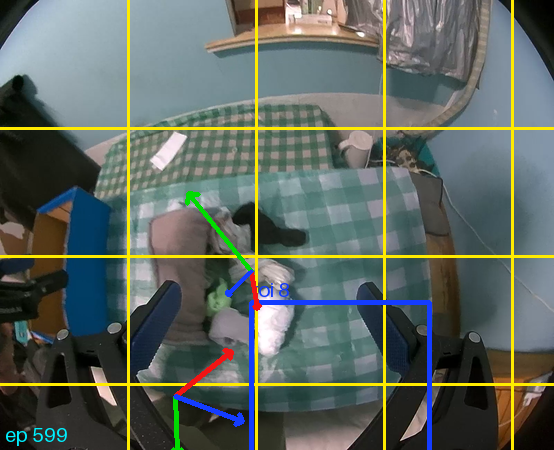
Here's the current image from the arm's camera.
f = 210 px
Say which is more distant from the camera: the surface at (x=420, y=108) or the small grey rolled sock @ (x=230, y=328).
the surface at (x=420, y=108)

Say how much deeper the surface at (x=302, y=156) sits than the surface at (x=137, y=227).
40 cm

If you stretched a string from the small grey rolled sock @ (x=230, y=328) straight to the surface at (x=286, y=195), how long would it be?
22 cm

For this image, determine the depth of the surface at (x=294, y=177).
36 cm

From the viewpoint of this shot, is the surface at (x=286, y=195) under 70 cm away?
yes

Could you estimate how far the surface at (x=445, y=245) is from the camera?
80 cm

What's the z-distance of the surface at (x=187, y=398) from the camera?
25 cm

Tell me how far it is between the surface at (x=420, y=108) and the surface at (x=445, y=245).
71 cm

